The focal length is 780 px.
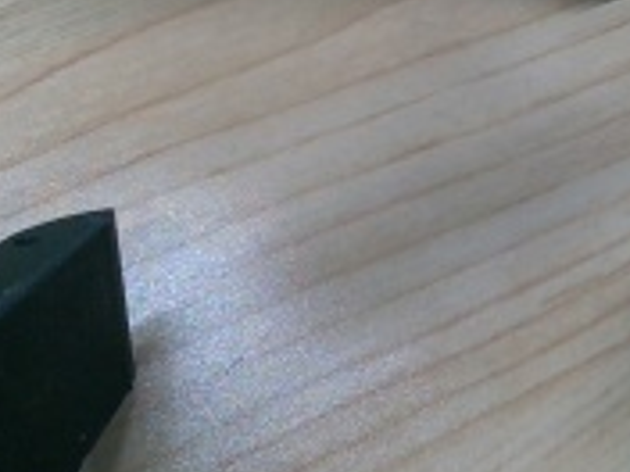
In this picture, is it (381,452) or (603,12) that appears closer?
(381,452)

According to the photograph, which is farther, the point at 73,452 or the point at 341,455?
the point at 341,455

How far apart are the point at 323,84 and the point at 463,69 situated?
1.28 inches

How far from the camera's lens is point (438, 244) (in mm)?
153

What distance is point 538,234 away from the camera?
154 millimetres

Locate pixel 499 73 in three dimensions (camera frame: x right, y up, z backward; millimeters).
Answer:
(43, 38, -175)

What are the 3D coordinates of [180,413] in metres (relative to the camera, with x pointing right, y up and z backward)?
(-0.023, -0.030, -0.138)

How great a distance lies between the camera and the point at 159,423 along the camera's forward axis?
13.7 centimetres

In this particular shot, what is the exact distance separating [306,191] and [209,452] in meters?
0.05

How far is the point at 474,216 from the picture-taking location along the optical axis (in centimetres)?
15.7

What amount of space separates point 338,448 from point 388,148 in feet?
0.21

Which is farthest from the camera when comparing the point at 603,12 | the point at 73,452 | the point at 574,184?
the point at 603,12

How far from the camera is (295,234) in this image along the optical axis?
15.5 cm

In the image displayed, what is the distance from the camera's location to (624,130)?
0.17 metres

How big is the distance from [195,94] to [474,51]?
65 mm

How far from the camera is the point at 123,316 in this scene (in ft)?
0.37

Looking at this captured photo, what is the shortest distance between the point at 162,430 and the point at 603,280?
0.284 ft

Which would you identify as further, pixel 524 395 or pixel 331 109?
pixel 331 109

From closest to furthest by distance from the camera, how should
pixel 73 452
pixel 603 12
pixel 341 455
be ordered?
pixel 73 452, pixel 341 455, pixel 603 12

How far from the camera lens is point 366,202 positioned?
0.16 m

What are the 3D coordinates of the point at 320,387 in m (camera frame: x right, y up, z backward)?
(0.001, -0.027, -0.140)

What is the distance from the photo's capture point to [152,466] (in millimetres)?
134

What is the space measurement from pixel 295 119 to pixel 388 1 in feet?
0.14
